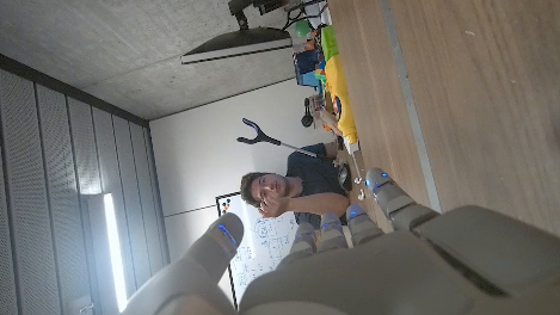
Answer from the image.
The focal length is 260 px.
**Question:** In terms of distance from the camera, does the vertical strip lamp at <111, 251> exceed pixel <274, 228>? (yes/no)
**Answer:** No

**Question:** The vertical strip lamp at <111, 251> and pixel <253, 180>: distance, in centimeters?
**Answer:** Roughly 103.5 centimeters

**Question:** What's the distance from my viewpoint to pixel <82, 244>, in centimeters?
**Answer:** Roughly 155.5 centimeters

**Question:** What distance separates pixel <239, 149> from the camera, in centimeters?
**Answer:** Roughly 245.5 centimeters

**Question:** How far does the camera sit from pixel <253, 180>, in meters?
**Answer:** Roughly 1.496 meters

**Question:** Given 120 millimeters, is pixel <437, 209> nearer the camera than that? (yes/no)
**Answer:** No

